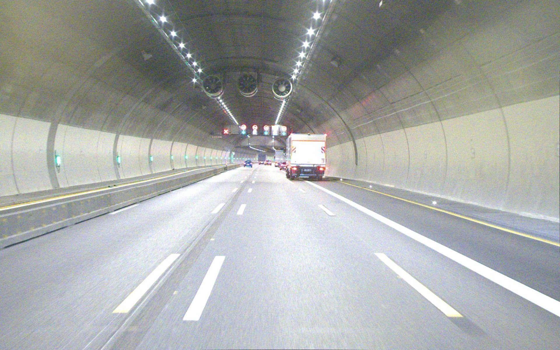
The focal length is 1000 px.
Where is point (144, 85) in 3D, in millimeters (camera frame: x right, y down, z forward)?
(-7954, -5058, 59289)

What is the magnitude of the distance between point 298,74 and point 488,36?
1816 inches

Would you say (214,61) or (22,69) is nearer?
(22,69)

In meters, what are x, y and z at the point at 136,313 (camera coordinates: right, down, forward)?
(-1.40, 1.39, 9.83)

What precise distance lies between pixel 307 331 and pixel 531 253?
27.8ft

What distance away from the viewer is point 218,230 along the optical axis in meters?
20.5

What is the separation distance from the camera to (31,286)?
11498mm

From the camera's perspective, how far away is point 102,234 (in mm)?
19541

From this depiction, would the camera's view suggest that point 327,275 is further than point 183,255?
No

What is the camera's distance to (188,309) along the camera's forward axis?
1010 cm

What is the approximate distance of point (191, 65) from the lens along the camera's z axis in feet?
209

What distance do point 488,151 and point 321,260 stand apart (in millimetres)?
18954

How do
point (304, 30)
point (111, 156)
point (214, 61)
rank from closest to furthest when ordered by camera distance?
1. point (304, 30)
2. point (111, 156)
3. point (214, 61)

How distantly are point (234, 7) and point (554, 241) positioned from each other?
90.5 ft

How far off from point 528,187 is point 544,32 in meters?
6.29

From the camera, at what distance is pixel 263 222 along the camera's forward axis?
76.8 feet

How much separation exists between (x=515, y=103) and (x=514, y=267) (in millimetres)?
14356

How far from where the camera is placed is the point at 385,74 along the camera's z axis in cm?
4609

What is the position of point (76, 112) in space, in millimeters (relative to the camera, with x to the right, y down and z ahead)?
(-9598, -2774, 47599)

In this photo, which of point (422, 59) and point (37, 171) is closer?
point (422, 59)

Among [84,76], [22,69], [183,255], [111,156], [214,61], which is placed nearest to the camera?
[183,255]

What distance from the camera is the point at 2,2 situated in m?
27.9

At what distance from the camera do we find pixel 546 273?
1356 cm
